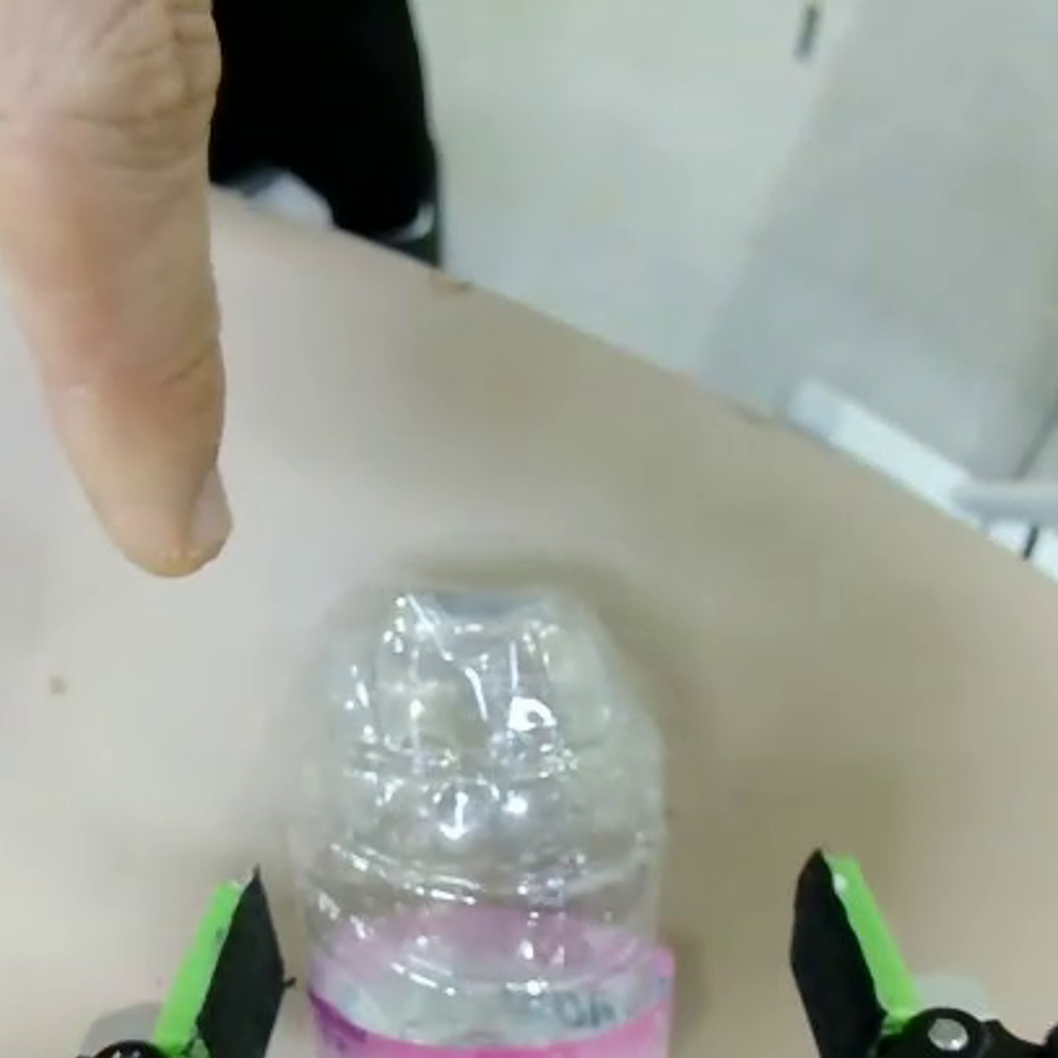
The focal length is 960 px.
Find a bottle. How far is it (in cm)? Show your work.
Location: (482, 794)
Opposite edges: (305, 908), (656, 892)
Apparent size = √((656 − 305)² + (908 − 892)²) = 351 px
True size ≈ 5.3 cm
Depth = focal length × true size ÷ apparent size = 960 × 5.3 ÷ 351 = 14.5 cm
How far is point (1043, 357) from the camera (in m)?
1.070
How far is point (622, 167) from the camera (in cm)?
105.0
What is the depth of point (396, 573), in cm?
16.2
